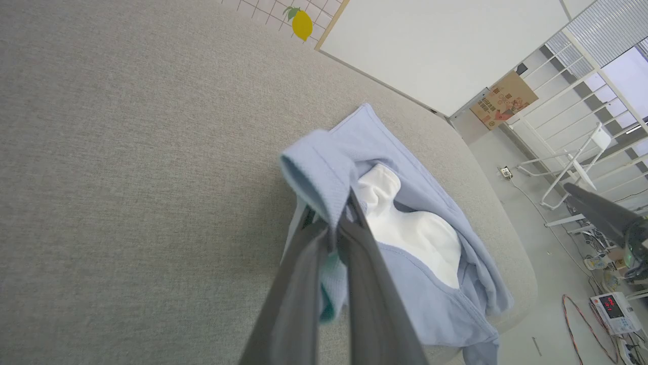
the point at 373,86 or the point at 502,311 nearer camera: point at 502,311
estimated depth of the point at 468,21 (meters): 1.140
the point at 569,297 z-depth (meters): 1.406
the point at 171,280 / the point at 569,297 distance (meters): 2.137
